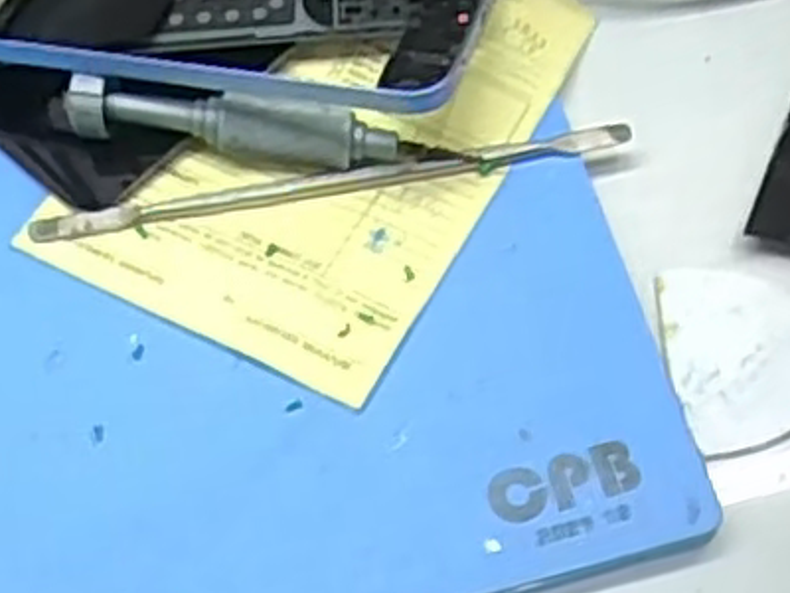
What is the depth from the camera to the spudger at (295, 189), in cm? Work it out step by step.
Opposite edges: (30, 234), (634, 136)
Actual size parallel to the image plane ≈ 16.7 cm
Size in the image = √((634 − 30)² + (234 − 136)²) = 612 px
Focal length ≈ 1190 px
Depth = focal length × actual size ÷ size in the image = 1190 × 16.7 ÷ 612 = 32.5 cm
